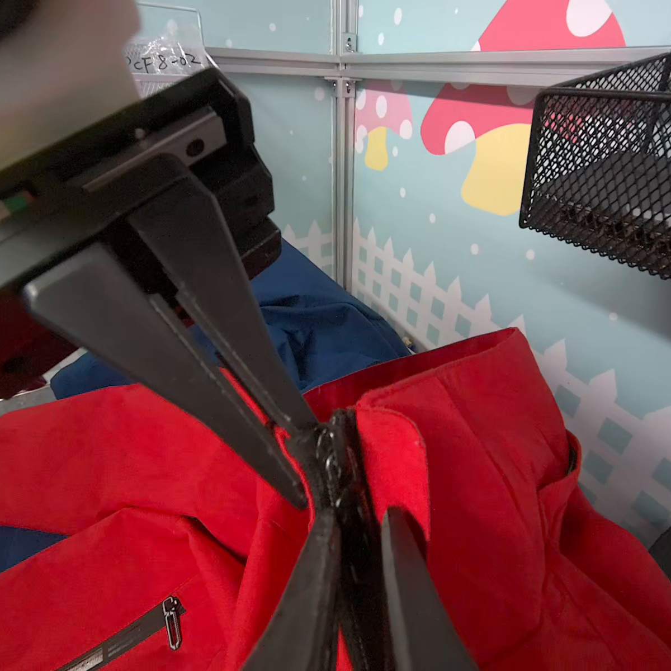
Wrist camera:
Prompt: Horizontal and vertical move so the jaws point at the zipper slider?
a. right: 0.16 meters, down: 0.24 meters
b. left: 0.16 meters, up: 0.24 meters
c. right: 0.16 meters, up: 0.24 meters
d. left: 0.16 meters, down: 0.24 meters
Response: d

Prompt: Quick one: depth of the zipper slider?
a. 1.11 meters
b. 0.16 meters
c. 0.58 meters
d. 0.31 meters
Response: d

